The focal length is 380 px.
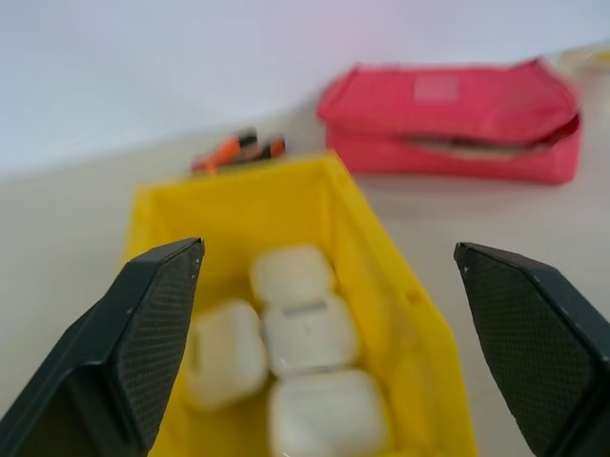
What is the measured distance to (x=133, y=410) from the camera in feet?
0.202

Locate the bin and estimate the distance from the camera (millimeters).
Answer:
(399, 314), 152 millimeters

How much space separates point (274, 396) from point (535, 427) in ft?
0.427

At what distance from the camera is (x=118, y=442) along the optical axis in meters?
0.063

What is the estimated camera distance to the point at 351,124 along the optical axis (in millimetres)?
361

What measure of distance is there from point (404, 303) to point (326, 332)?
76mm

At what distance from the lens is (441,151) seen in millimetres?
353

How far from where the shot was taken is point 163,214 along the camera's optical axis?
23.6 centimetres

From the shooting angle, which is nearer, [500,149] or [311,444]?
[311,444]

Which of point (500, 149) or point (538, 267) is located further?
point (500, 149)

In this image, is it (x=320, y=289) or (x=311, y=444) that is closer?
(x=311, y=444)

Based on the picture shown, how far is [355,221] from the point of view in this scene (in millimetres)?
194

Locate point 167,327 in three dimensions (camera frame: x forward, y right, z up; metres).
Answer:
(0.073, -0.026, -0.019)

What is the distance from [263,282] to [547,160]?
0.277 meters

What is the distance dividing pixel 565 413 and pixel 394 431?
0.129 metres

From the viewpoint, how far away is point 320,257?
25.1 cm

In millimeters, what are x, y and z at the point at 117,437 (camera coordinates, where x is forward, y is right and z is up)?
(62, -31, -35)

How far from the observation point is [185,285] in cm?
8.7
